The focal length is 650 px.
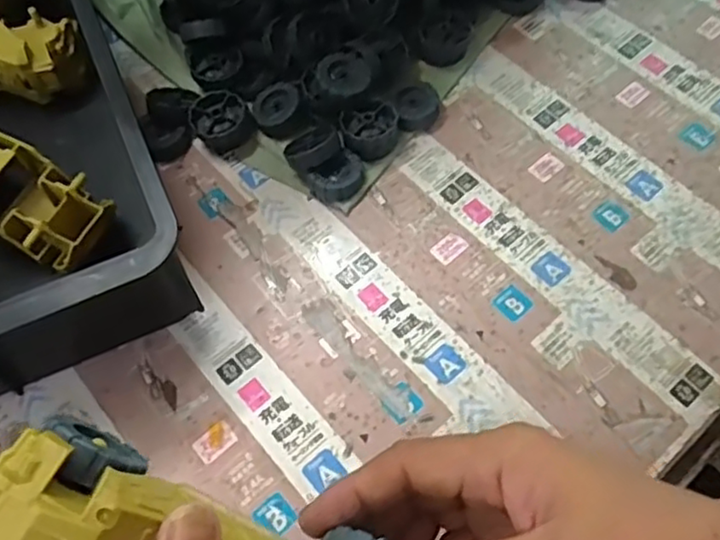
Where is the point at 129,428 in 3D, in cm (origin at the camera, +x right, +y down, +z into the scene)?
(-13.6, 9.3, 38.5)

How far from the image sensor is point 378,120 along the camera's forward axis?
0.45 metres

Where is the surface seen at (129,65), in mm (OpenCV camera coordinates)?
(-181, -161, 513)

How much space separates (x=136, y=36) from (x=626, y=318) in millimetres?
423

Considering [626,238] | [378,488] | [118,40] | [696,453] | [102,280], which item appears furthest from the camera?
[118,40]

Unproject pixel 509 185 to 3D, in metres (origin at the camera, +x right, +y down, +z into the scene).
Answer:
(0.103, -0.059, 0.453)

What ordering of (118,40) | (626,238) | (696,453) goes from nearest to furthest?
(696,453), (626,238), (118,40)

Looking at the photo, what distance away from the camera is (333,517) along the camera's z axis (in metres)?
0.26

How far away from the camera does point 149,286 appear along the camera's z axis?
39.4 centimetres

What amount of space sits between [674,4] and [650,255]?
0.23m

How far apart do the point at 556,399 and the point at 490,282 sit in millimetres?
83

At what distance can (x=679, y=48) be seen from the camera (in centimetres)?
49.4

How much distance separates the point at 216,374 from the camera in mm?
399

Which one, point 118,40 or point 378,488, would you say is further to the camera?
point 118,40

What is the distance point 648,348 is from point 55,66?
1.440 feet

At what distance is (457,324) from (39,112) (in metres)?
0.35

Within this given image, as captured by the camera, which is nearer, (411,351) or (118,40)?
(411,351)

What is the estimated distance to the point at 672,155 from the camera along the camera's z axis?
0.45 metres

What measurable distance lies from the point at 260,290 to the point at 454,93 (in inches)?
8.31

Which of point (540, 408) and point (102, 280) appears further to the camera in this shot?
point (540, 408)

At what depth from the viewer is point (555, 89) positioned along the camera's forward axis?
0.49 meters

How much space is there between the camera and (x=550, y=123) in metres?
0.47

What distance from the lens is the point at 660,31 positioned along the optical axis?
49.9cm
